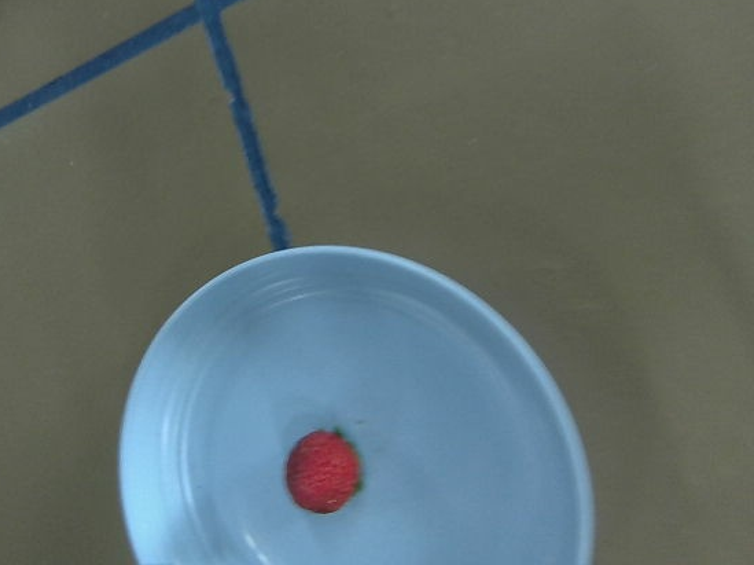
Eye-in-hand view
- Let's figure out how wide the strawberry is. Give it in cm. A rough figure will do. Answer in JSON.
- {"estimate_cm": 3}
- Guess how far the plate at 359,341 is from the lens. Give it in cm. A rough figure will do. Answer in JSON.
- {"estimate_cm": 27}
